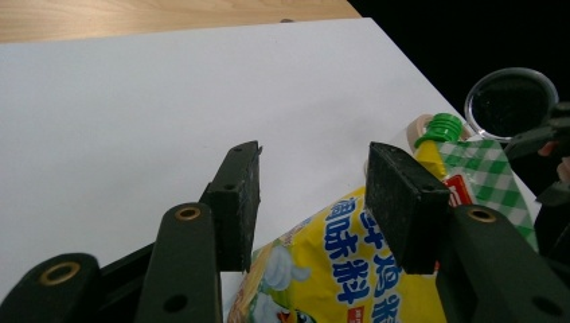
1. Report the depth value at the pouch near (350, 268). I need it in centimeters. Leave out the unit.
15.5
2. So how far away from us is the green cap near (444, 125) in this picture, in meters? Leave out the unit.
0.149
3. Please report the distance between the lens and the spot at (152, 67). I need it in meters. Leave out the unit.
0.318
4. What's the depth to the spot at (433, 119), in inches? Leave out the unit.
6.1
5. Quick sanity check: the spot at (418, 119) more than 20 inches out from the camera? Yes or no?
No.
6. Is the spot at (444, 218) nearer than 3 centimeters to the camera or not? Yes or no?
No.
